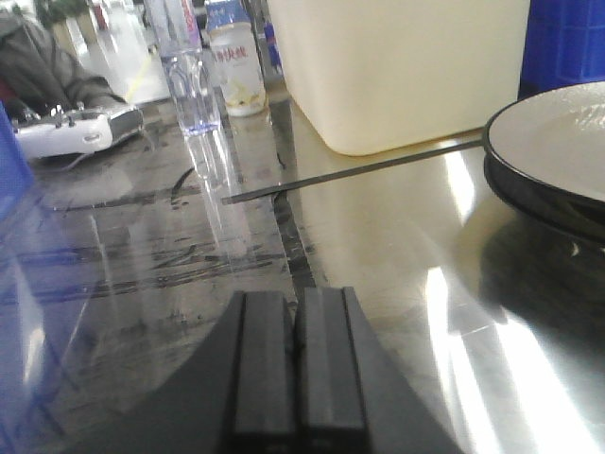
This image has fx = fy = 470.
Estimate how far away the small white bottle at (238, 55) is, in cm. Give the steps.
Actual span ≈ 6.0 cm
Opposite edges: (216, 60), (256, 52)
Span in pixels = √((256 − 216)² + (60 − 52)²) = 41 px
Depth = focal length × actual span / span in pixels = 470 × 6.0 / 41 = 68.8 cm
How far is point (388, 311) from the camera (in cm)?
30.3
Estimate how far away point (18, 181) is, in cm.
57.5
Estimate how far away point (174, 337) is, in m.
0.315
